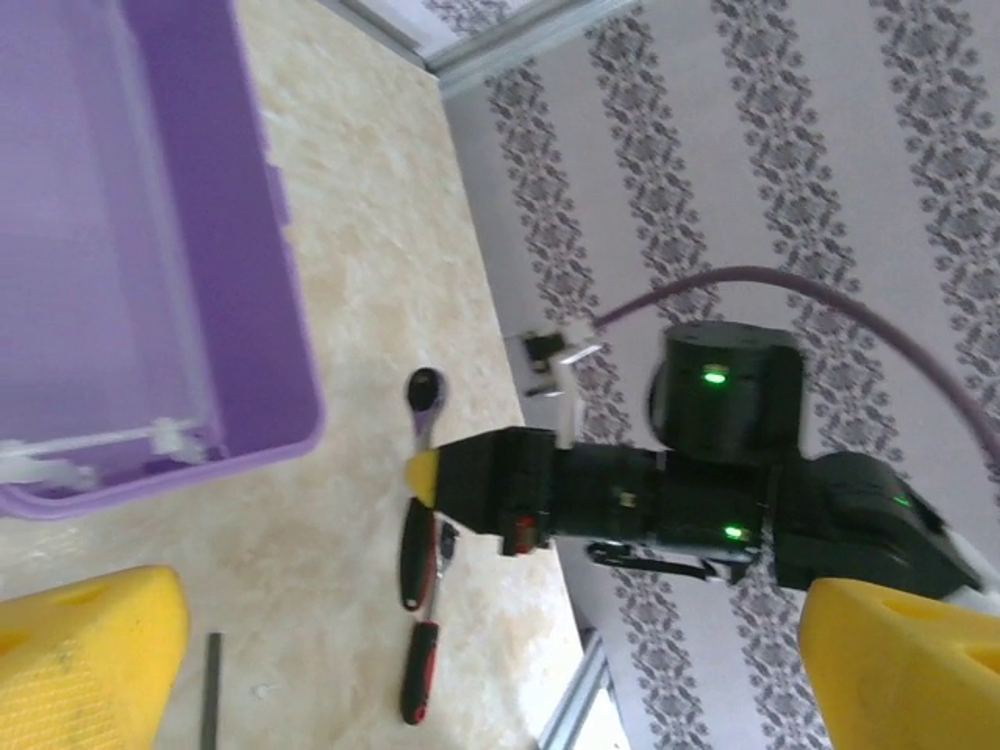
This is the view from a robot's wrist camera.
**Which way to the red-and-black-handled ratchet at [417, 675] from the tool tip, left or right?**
Looks like left.

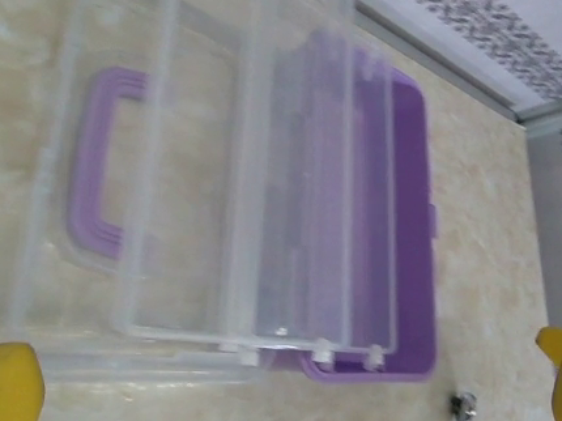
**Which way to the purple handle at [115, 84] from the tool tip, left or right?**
Looks like left.

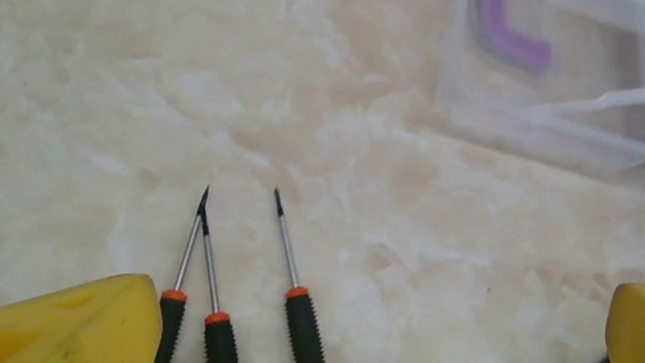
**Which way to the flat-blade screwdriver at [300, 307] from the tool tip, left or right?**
Looks like left.

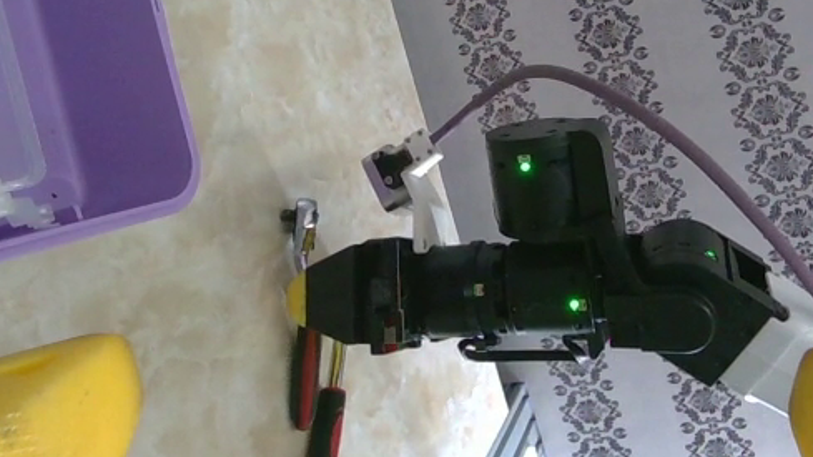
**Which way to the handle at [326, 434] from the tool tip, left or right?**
Looks like left.

